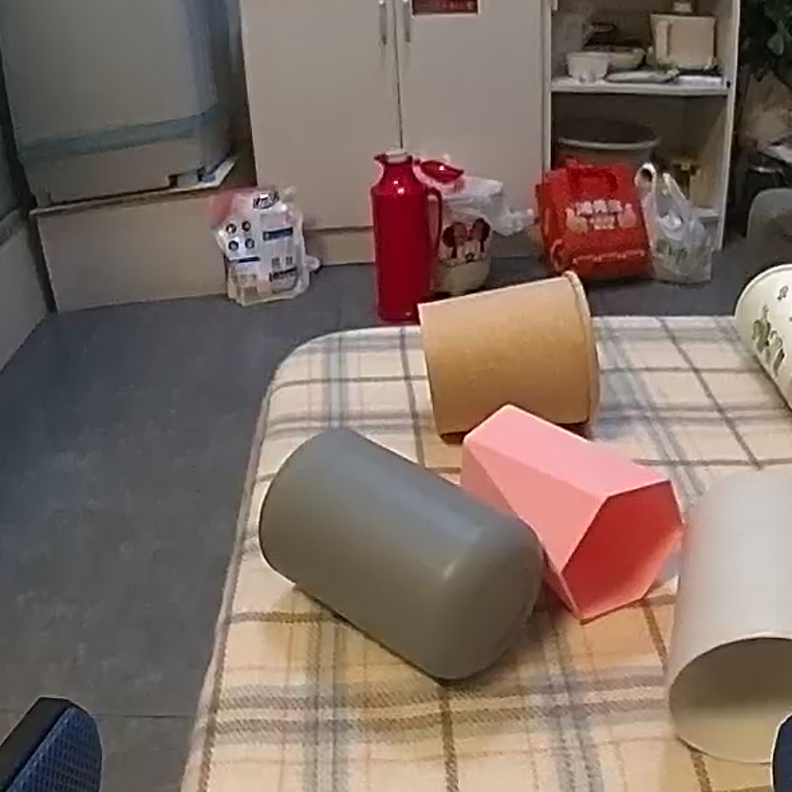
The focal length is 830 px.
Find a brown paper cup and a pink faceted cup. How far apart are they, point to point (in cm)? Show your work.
Brown paper cup: pixel (513, 370), depth ≈ 42.1 cm
Pink faceted cup: pixel (580, 504), depth ≈ 32.4 cm
Offset in the image plane ≈ 6.8 cm
Depth offset = 42.1 − 32.4 = 9.7 cm
Straight-line distance = √(offset in the image plane² + depth offset²) = √(6.8² + 9.7²) = 11.8 cm
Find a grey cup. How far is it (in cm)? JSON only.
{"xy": [400, 551], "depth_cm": 30.4}
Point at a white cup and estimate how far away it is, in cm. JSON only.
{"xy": [761, 618], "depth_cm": 25.6}
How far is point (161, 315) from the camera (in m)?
1.86
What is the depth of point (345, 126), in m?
1.82
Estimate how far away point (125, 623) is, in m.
1.06
